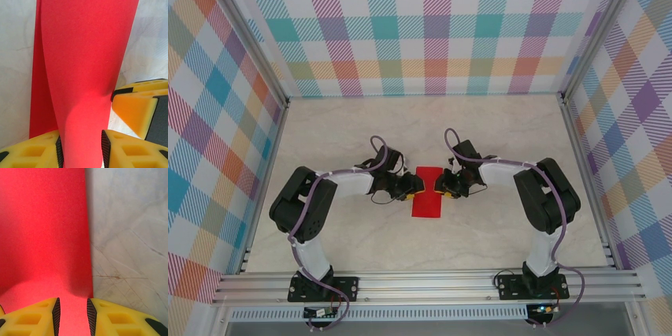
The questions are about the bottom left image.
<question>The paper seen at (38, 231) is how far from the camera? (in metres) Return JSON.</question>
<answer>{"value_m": 0.089}</answer>
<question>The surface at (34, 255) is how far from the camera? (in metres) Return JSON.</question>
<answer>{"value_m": 0.100}</answer>
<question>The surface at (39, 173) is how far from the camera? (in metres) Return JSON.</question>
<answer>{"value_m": 0.074}</answer>
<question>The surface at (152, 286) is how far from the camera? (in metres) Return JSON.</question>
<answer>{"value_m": 0.066}</answer>
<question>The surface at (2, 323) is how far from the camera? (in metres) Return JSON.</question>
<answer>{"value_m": 0.057}</answer>
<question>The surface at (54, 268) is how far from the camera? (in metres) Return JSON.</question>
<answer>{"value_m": 0.094}</answer>
